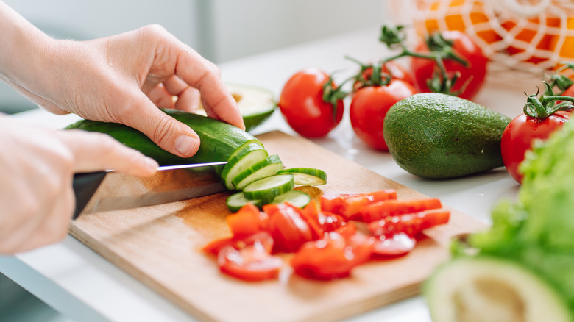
(1) check: width of the avocado located at (443, 135) < 93 mm? (Y/N)
Solution: Y.
(2) How wide does the hand have to open to take the cucumber located at (203, 126)?
Solution: 47 mm.
(3) How far is the cucumber located at (203, 126) from the avocado located at (443, 135)?
Solution: 213 mm.
(4) I want to know how far the knife is from the camera.
Solution: 732 mm.
(5) length the avocado located at (443, 135) please
Solution: 101 mm.
